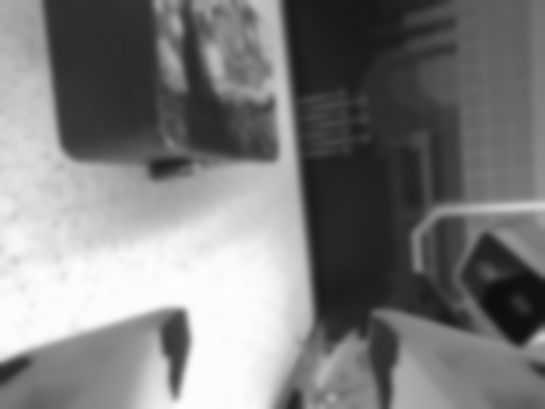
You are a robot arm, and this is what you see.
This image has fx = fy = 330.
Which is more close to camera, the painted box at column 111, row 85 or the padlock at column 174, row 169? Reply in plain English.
the painted box
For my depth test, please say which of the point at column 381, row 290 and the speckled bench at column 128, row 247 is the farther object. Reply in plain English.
The farther one is the point at column 381, row 290.
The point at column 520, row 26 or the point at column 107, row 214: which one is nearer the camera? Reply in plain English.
The closer one is the point at column 107, row 214.
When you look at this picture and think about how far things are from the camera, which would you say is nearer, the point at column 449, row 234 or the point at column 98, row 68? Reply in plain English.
The point at column 98, row 68, I think.
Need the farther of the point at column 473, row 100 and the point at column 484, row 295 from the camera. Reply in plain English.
The point at column 473, row 100 is further away.
